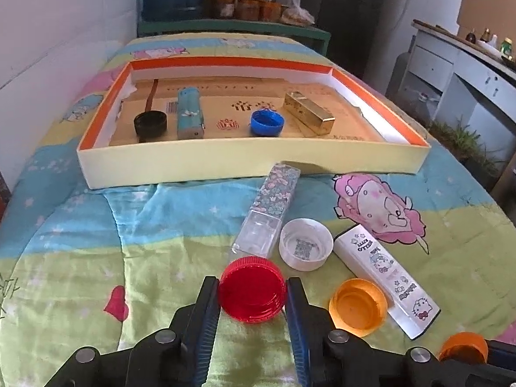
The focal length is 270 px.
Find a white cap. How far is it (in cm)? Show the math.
Position in the image: (306, 244)
Endpoints: (278, 244), (333, 244)
Apparent size = 333 - 278 = 55 px
Real size: about 3.2 cm
Distance from the camera = focal length * real size / apparent size = 270 * 3.2 / 55 = 15.7 cm
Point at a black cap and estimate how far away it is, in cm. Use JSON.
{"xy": [150, 125], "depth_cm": 21.2}
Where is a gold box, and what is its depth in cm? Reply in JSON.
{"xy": [309, 113], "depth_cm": 25.4}
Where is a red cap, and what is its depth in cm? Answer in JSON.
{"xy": [252, 294], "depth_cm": 11.9}
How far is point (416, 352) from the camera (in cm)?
6.5
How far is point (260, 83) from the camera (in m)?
0.339
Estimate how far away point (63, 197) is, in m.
0.160
